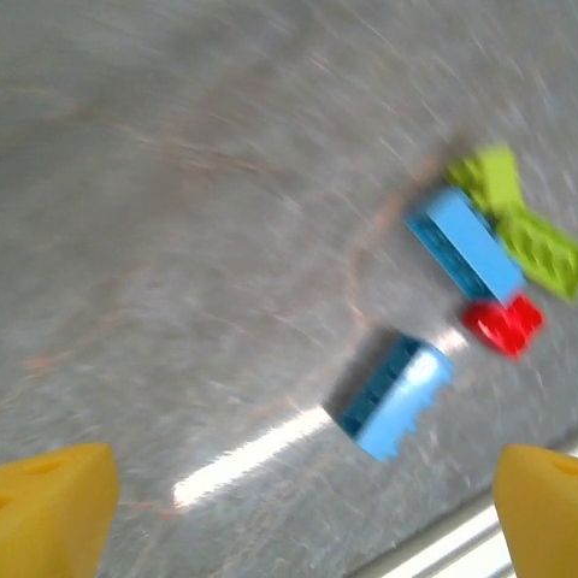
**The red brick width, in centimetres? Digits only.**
3.4

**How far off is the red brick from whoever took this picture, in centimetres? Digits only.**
26.4

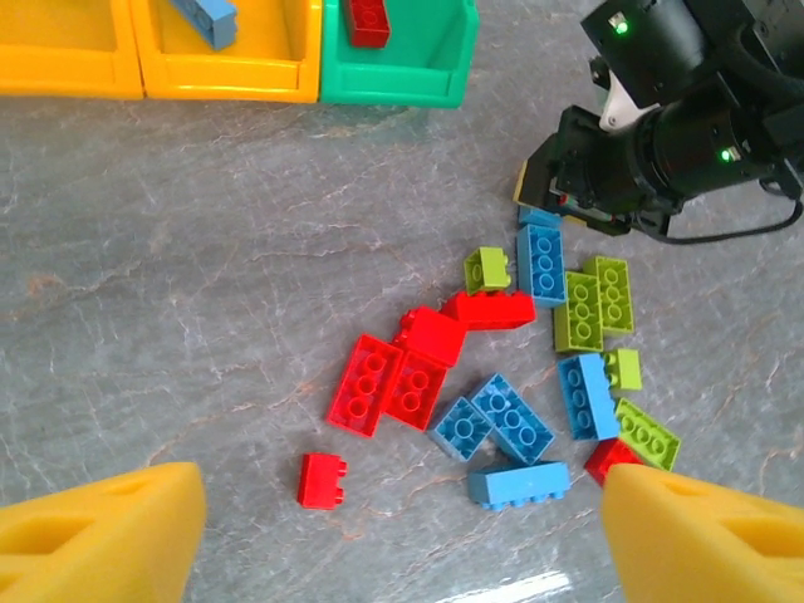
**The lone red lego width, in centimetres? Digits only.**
2.4

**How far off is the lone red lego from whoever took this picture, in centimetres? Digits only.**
29.8

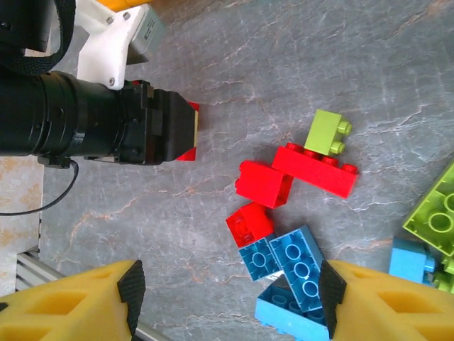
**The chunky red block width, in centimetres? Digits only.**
3.3

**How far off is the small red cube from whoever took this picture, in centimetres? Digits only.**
24.2

